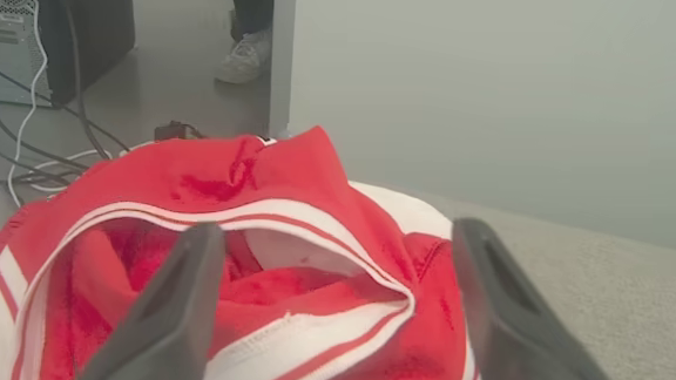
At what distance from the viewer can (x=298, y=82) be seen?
758 mm

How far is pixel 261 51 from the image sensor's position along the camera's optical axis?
1.680 m

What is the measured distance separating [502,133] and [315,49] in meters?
0.253

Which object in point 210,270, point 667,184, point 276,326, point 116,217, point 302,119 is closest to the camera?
point 210,270

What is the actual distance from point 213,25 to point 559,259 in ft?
6.448

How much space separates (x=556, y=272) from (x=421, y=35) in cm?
39.5

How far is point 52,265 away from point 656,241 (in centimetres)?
68.0

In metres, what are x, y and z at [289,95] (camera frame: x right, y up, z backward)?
(-0.064, 0.125, -0.772)

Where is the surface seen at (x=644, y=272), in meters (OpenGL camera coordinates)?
(0.196, -0.053, -0.362)

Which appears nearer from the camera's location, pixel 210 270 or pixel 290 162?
pixel 210 270

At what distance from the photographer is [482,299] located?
0.084 metres

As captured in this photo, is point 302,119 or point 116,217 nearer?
point 116,217

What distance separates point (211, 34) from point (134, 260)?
75.71 inches

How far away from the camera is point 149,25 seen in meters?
2.045

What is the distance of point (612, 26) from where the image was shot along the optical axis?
597 mm

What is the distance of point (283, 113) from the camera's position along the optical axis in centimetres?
78.5

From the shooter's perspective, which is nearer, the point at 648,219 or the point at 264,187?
the point at 264,187

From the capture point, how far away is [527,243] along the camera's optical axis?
0.384m

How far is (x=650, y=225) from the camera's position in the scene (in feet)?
2.227

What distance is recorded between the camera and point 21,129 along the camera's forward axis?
1.287 meters

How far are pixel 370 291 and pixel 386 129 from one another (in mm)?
555

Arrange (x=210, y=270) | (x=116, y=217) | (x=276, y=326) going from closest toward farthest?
(x=210, y=270), (x=276, y=326), (x=116, y=217)

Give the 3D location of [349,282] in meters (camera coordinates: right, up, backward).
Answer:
(0.004, -0.033, -0.208)
